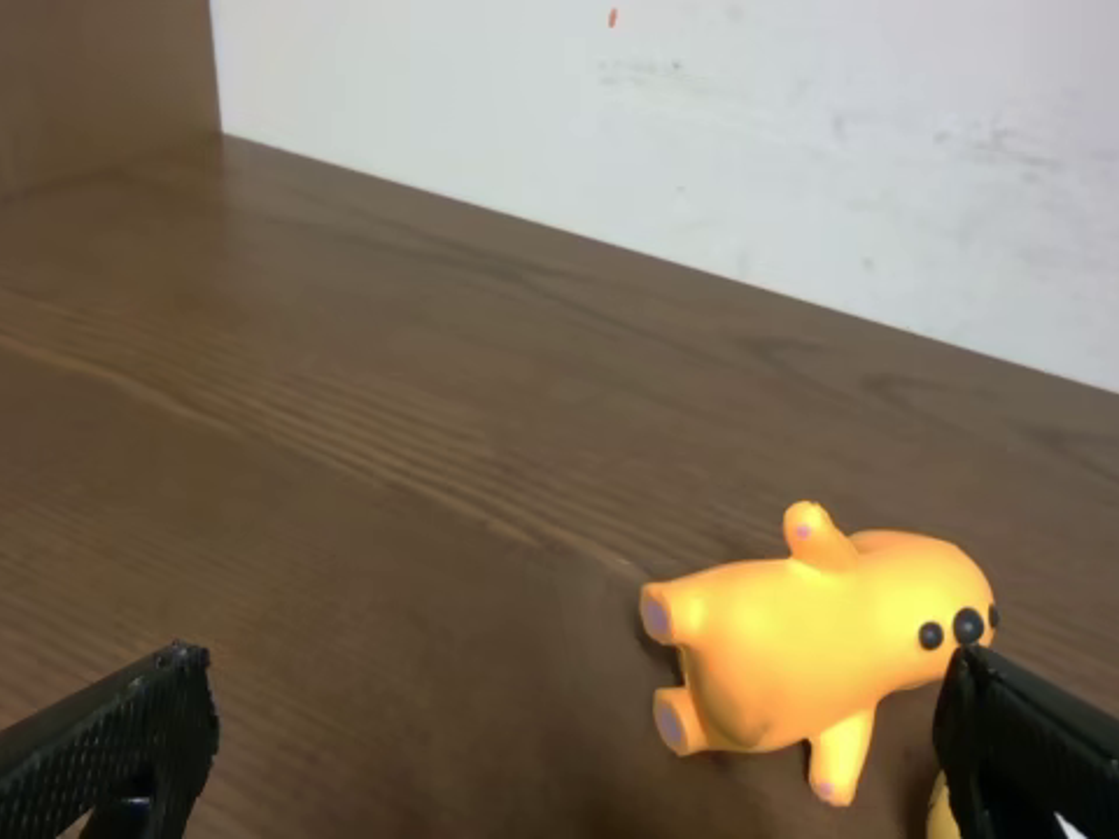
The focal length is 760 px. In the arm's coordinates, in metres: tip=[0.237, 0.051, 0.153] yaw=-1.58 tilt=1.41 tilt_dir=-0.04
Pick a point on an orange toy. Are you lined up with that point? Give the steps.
Orange toy: pixel (817, 630)
Where the gripper would land if lowered vertically: below the picture
Error right in the picture ≈ 0.101 m
Error up in the picture ≈ 0.103 m
Picture right, in the arm's axes = (cos(yaw), sin(yaw)) = (cos(-1.58), sin(-1.58)) = (-0.009, -1.000)
Picture up, in the arm's axes = (-sin(yaw), cos(yaw)) = (1.000, -0.009)
Move = error right * picture right + error up * picture up = 0.101 * (-0.009, -1.000) + 0.103 * (1.000, -0.009) = (0.102, -0.102) m
New position = tip + move = (0.237, 0.051) + (0.102, -0.102) = (0.339, -0.051) m
Length of the move = sqrt(0.102^2 + (-0.102)^2) = 0.144 m
Lined up (within 0.02 m)? 0.144 >= 0.02, so no
